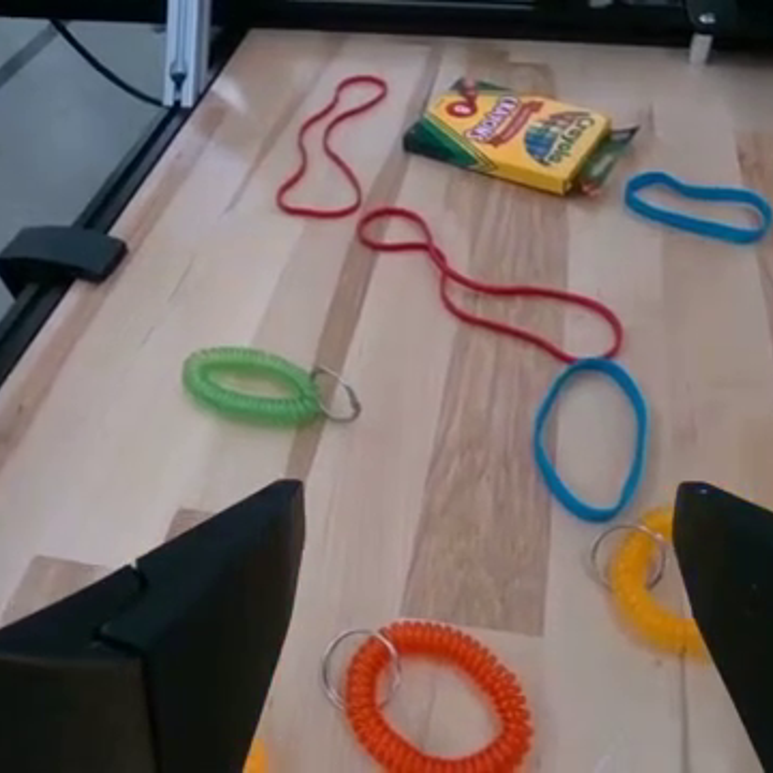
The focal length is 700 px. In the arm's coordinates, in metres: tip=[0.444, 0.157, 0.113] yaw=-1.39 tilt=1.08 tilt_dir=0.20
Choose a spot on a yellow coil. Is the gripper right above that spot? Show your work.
Yellow coil: at (668, 632)
Going straight down, the gripper lands at: (477, 732)
Offset right in the image ≈ 0.061 m
Offset up in the image ≈ 0.027 m
Image right, in the arm's axes = (cos(yaw), sin(yaw)) = (cos(-1.39), sin(-1.39)) = (0.180, -0.984)
Image up, in the arm's axes = (-sin(yaw), cos(yaw)) = (0.984, 0.180)
Move = offset right * image right + offset up * image up = 0.061 * (0.180, -0.984) + 0.027 * (0.984, 0.180) = (0.038, -0.055) m
New position = tip + move = (0.444, 0.157) + (0.038, -0.055) = (0.482, 0.102) m
Length of the move = sqrt(0.038^2 + (-0.055)^2) = 0.067 m
Lined up (within 0.02 m)? 0.067 >= 0.02, so no
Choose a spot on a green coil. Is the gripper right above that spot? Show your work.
Green coil: at (224, 361)
Going straight down, the gripper lands at: (477, 732)
Offset right in the image ≈ -0.097 m
Offset up in the image ≈ 0.140 m
Image right, in the arm's axes = (cos(yaw), sin(yaw)) = (cos(-1.39), sin(-1.39)) = (0.180, -0.984)
Image up, in the arm's axes = (-sin(yaw), cos(yaw)) = (0.984, 0.180)
Move = offset right * image right + offset up * image up = -0.097 * (0.180, -0.984) + 0.140 * (0.984, 0.180) = (0.120, 0.121) m
New position = tip + move = (0.444, 0.157) + (0.120, 0.121) = (0.564, 0.278) m
Length of the move = sqrt(0.120^2 + 0.121^2) = 0.170 m
Lined up (within 0.02 m)? 0.170 >= 0.02, so no
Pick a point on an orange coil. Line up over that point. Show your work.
Orange coil: at (426, 640)
Going straight down, the gripper lands at: (477, 732)
Offset right in the image ≈ -0.015 m
Offset up in the image ≈ 0.025 m
Image right, in the arm's axes = (cos(yaw), sin(yaw)) = (cos(-1.39), sin(-1.39)) = (0.180, -0.984)
Image up, in the arm's axes = (-sin(yaw), cos(yaw)) = (0.984, 0.180)
Move = offset right * image right + offset up * image up = -0.015 * (0.180, -0.984) + 0.025 * (0.984, 0.180) = (0.022, 0.019) m
New position = tip + move = (0.444, 0.157) + (0.022, 0.019) = (0.466, 0.176) m
Length of the move = sqrt(0.022^2 + 0.019^2) = 0.029 m
Lined up already (within 0.02 m)? 0.029 >= 0.02, so no
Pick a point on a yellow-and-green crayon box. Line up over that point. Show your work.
Yellow-and-green crayon box: at (520, 138)
Going straight down, the gripper lands at: (477, 732)
Offset right in the image ≈ 0.037 m
Offset up in the image ≈ 0.289 m
Image right, in the arm's axes = (cos(yaw), sin(yaw)) = (cos(-1.39), sin(-1.39)) = (0.180, -0.984)
Image up, in the arm's axes = (-sin(yaw), cos(yaw)) = (0.984, 0.180)
Move = offset right * image right + offset up * image up = 0.037 * (0.180, -0.984) + 0.289 * (0.984, 0.180) = (0.291, 0.016) m
New position = tip + move = (0.444, 0.157) + (0.291, 0.016) = (0.735, 0.173) m
Length of the move = sqrt(0.291^2 + 0.016^2) = 0.291 m
Lined up already (within 0.02 m)? 0.291 >= 0.02, so no
